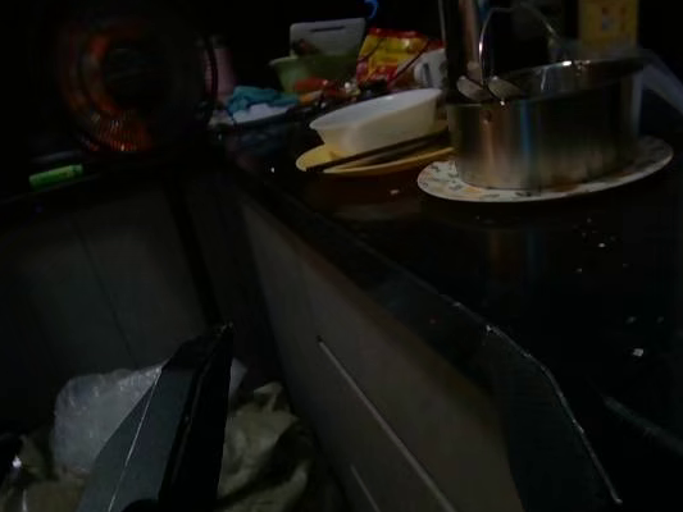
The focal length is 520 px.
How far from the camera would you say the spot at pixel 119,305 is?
Close to 1.08 metres.
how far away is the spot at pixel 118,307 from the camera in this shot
1.08 metres.
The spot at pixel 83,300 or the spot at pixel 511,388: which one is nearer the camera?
The spot at pixel 511,388.
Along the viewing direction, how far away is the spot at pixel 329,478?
The camera is 0.91 metres from the spot at pixel 329,478.
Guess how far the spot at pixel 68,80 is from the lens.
It's about 0.86 metres away.
